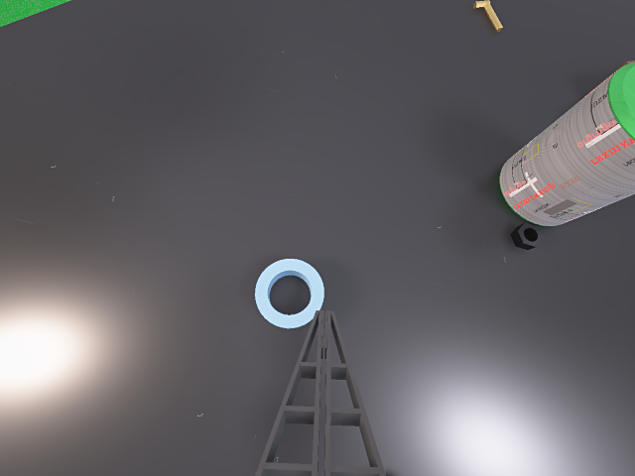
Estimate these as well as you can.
Distance (the can @ [577, 158], the hex key @ [489, 13]) (centimeters)	24.5
nearer to lens (the point at [374, 168] / the point at [620, 126])	point at [620, 126]
camera depth of the hex key @ [489, 13] (centimeters)	34.3
